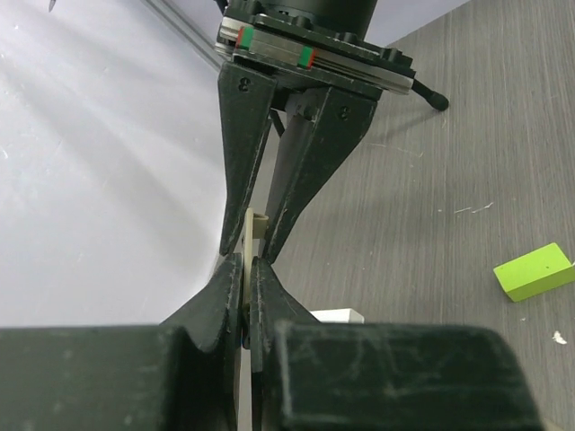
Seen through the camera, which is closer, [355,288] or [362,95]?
[362,95]

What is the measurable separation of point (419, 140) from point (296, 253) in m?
0.23

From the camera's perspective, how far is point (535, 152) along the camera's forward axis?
1.346 feet

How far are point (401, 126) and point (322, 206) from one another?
15.9cm

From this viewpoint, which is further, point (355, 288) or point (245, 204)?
point (355, 288)

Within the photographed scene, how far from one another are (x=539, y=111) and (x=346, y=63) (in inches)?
14.66

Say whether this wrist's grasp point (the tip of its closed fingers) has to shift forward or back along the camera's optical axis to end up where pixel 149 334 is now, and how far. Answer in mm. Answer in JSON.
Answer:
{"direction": "back", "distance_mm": 115}

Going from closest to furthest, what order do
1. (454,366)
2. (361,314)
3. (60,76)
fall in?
1. (454,366)
2. (361,314)
3. (60,76)

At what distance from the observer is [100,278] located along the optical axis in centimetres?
59.8

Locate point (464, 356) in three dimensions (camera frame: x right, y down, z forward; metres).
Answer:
(0.015, 0.012, 0.034)

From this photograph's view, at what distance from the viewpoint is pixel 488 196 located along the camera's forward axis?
418 mm

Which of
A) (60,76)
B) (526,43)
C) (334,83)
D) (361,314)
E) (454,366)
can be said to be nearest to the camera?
(454,366)

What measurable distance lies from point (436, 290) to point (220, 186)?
509 mm

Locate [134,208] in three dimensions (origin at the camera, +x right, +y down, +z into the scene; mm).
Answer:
(-270, -12, 660)

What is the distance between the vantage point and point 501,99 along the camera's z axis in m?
0.47

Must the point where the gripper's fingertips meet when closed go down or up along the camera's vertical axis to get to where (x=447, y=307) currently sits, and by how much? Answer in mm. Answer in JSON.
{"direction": "down", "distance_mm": 70}

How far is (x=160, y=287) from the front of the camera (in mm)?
664

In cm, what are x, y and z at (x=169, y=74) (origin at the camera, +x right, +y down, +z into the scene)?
(-24.1, -28.8, 76.8)

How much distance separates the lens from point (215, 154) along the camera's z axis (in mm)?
806

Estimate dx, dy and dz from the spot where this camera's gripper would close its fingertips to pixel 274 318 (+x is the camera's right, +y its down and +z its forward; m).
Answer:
(0.014, 0.004, -0.062)

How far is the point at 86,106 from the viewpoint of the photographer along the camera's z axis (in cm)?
63.7

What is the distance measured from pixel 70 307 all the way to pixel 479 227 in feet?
1.83

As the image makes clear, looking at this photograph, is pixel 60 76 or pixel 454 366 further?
pixel 60 76

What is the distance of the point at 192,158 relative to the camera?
76.6 cm

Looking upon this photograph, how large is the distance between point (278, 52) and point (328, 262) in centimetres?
40.0

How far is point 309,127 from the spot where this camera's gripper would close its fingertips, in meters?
0.06

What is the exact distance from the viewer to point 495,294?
0.36m
